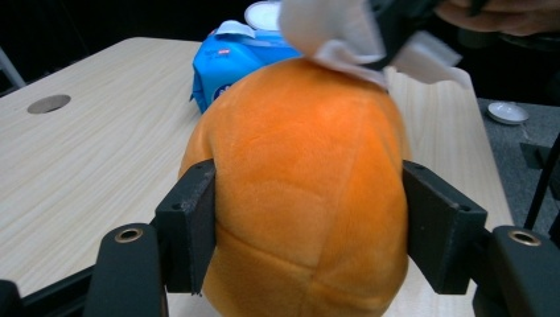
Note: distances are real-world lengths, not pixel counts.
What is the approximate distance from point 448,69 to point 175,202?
0.414ft

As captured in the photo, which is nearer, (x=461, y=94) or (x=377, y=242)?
(x=377, y=242)

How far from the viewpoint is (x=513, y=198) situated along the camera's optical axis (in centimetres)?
104.2

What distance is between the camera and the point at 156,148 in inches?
11.55

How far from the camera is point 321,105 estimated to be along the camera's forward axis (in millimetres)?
80

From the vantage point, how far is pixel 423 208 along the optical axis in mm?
78

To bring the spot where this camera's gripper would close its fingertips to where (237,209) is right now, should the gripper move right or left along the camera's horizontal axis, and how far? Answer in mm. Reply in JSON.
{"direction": "left", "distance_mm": 21}

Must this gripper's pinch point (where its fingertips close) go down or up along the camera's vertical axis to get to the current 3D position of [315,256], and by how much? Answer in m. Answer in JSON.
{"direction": "down", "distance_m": 0.017}

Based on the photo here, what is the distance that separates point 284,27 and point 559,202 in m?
1.38

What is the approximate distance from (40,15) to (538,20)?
188.3 centimetres

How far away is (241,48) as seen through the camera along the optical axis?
29.4 cm

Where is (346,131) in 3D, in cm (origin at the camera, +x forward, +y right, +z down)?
(7.7, 1.8, -0.7)

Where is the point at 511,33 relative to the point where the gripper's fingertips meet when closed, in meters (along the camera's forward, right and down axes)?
(0.059, 0.131, -0.083)

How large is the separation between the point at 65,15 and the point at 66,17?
11 millimetres

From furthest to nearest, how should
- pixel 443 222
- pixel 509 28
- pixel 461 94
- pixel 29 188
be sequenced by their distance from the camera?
pixel 461 94, pixel 29 188, pixel 509 28, pixel 443 222

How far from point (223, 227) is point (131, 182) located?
0.696 ft

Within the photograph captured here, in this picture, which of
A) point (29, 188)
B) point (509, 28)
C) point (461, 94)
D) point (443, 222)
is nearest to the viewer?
point (443, 222)

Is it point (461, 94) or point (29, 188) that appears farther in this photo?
point (461, 94)

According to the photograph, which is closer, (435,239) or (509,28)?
(435,239)

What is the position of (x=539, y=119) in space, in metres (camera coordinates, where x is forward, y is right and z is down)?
(1.385, 1.263, -0.191)

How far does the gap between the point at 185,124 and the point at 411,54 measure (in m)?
0.26

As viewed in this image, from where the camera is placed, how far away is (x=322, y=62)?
0.268 ft

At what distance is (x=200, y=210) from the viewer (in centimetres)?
7.2

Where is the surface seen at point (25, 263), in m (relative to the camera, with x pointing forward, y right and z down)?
(0.202, -0.180, 0.074)

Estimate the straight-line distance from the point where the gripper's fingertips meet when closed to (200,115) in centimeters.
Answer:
25.3

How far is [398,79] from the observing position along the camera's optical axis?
38.4cm

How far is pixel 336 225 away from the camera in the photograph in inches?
2.84
